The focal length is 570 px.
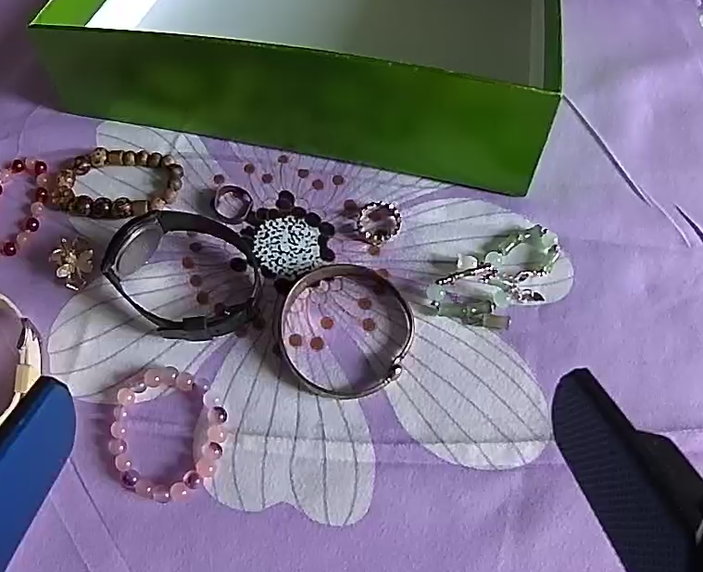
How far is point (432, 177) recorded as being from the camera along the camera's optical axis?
0.287m

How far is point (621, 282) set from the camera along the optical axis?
262 millimetres

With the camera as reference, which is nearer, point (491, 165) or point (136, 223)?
point (136, 223)

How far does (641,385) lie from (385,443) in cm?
12.0

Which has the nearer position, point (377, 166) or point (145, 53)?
point (145, 53)

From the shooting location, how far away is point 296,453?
229 mm

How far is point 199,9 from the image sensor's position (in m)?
0.357

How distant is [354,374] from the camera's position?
0.245 m

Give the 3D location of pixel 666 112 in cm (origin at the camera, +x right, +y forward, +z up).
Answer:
(20.4, 31.3, 10.4)

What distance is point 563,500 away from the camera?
0.216 m

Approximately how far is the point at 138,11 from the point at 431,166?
0.798ft

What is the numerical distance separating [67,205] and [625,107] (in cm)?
33.5

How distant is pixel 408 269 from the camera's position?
0.267 m

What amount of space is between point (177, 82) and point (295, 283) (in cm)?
12.0

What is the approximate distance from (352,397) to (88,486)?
0.400 feet

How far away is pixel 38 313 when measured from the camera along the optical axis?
0.256m

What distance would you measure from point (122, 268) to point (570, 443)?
0.215 metres

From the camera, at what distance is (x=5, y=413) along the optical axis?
22.9 cm

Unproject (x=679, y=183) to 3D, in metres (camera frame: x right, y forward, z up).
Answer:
(0.191, 0.288, 0.054)

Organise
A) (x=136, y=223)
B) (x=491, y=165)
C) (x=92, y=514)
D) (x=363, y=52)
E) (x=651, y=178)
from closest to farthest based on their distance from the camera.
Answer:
(x=92, y=514) < (x=136, y=223) < (x=491, y=165) < (x=651, y=178) < (x=363, y=52)

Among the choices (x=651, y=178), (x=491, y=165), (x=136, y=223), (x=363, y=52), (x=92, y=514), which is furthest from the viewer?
(x=363, y=52)

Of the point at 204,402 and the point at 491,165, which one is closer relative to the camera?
the point at 204,402

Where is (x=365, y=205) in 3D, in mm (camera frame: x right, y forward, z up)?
(7, 284, 40)
